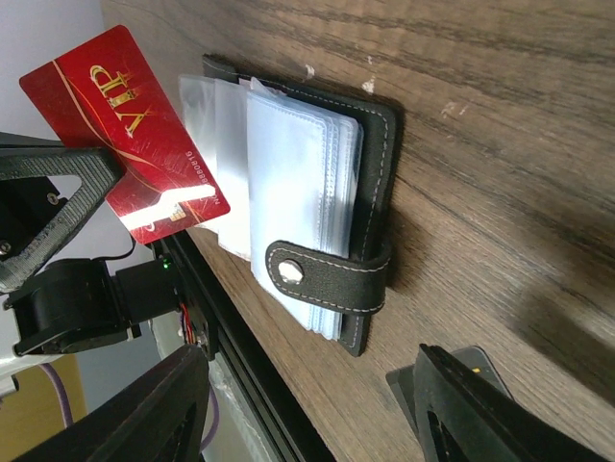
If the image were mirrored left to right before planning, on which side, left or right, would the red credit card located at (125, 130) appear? Right.
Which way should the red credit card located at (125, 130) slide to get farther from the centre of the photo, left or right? Left.
